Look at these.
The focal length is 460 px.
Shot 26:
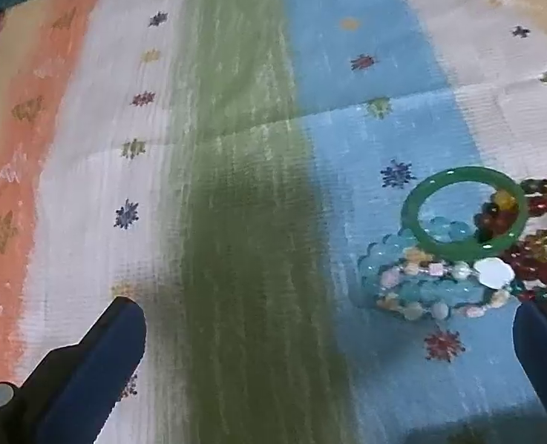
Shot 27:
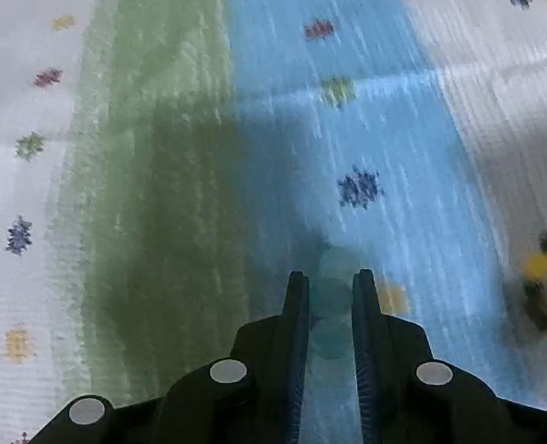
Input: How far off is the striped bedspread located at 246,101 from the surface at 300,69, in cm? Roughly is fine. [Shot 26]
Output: 5cm
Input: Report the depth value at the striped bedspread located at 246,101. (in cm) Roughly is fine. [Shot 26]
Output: 35cm
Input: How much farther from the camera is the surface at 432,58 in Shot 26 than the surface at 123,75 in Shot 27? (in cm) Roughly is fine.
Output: 7cm
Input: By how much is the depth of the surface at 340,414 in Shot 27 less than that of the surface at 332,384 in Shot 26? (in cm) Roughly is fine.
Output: 5cm
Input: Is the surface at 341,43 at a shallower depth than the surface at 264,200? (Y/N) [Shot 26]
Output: N
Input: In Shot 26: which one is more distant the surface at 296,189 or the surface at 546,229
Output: the surface at 296,189
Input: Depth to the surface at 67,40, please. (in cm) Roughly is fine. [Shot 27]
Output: 29cm
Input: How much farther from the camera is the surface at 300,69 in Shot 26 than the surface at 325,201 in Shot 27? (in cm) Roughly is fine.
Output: 14cm
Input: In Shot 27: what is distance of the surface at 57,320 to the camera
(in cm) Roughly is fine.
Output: 21cm
